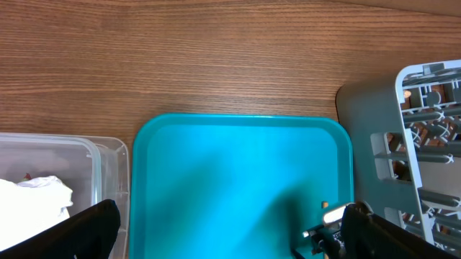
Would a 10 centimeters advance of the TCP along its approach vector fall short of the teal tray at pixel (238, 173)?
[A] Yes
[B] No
[A] Yes
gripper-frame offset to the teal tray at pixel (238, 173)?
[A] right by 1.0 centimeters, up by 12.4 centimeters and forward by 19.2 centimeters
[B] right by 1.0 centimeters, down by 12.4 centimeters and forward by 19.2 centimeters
[B] right by 1.0 centimeters, down by 12.4 centimeters and forward by 19.2 centimeters
